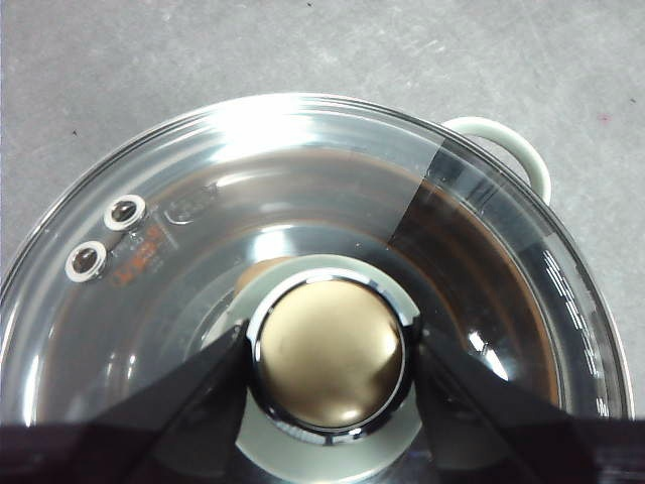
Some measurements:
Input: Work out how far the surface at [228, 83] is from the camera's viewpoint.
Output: around 37.5 centimeters
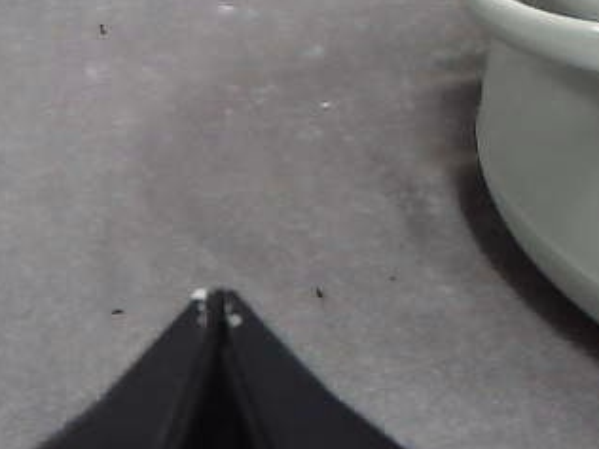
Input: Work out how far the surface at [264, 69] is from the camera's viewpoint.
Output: around 45.6 centimeters
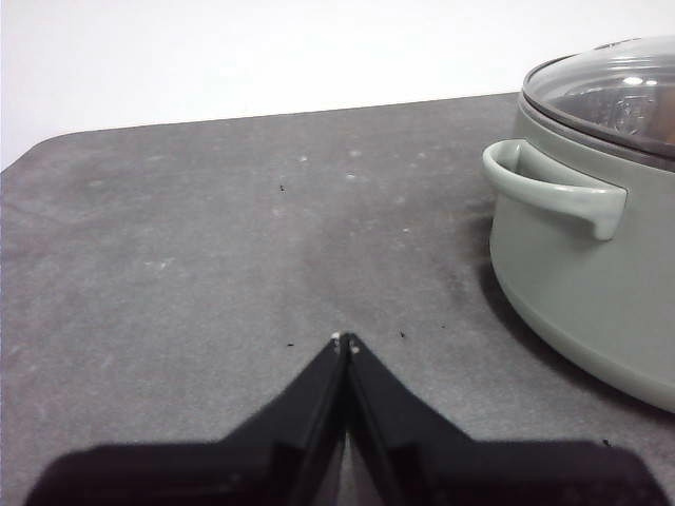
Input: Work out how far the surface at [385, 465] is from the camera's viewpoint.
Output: around 7.5 centimeters
